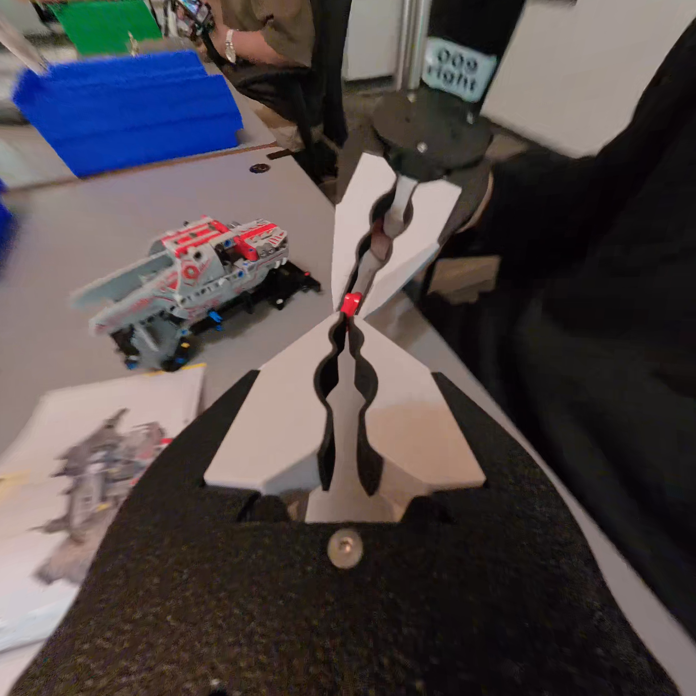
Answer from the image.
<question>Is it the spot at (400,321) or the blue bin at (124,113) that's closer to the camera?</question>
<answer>The spot at (400,321).</answer>
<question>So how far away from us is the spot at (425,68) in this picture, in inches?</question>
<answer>7.1 inches.</answer>
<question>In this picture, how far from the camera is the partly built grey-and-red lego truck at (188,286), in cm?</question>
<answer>21.2 centimeters.</answer>
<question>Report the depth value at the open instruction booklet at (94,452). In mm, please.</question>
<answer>200 millimeters.</answer>
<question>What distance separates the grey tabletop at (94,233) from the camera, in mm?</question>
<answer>383 millimeters.</answer>
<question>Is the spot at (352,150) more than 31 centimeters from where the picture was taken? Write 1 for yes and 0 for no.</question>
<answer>0</answer>
